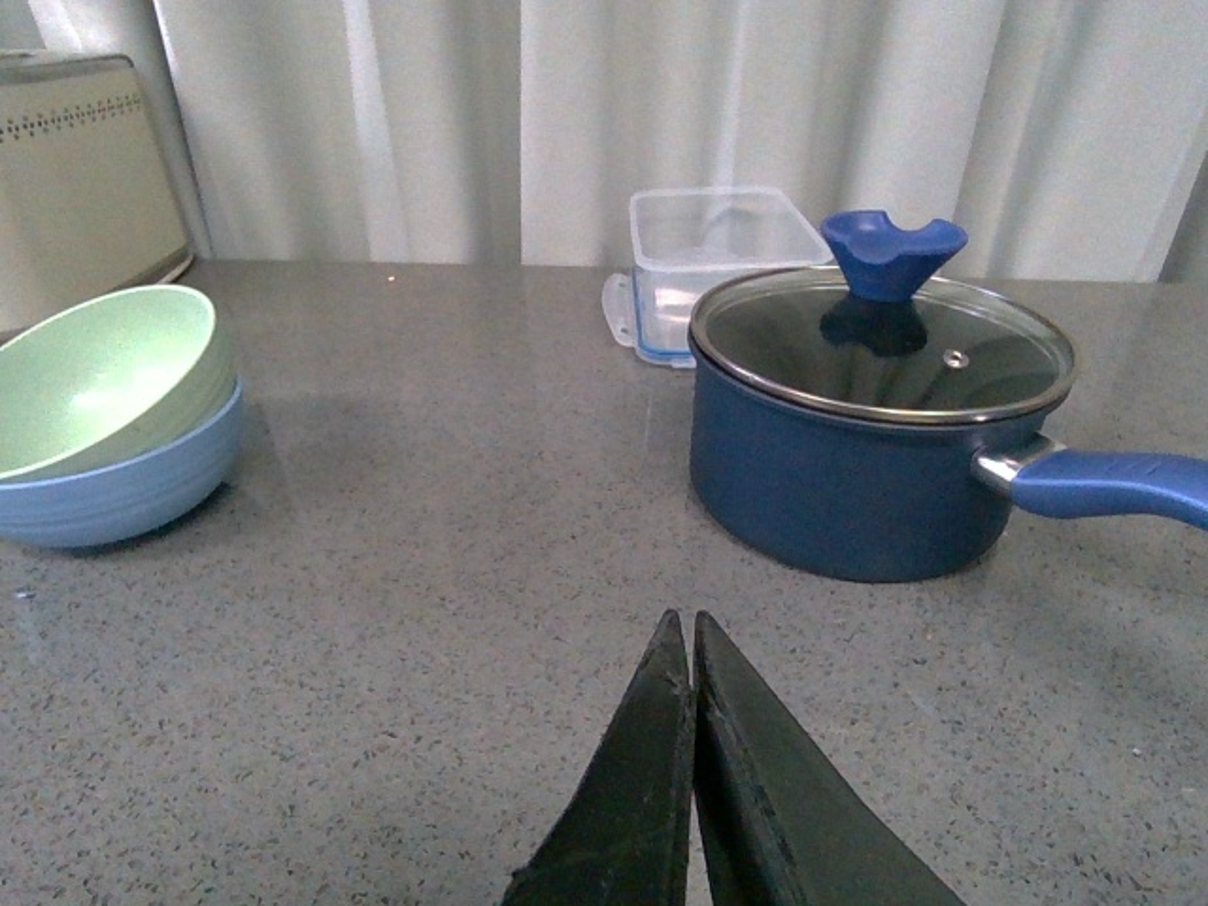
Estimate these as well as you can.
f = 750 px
Is the breadth of the blue knob smaller than 1 inch? no
Give me the range from the camera to the blue knob. Report lengths in inches. about 12.1 inches
